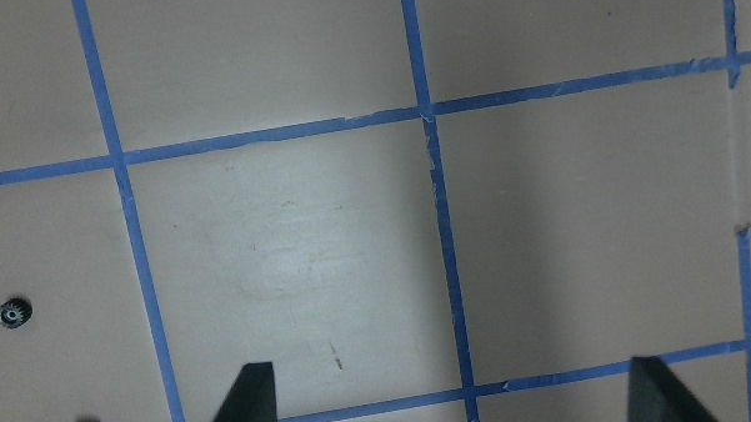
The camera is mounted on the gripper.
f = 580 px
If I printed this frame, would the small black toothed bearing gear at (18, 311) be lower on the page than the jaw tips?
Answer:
no
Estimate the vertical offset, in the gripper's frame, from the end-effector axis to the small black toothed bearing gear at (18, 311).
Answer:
down by 9.1 cm
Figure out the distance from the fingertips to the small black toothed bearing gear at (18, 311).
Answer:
43.6 cm
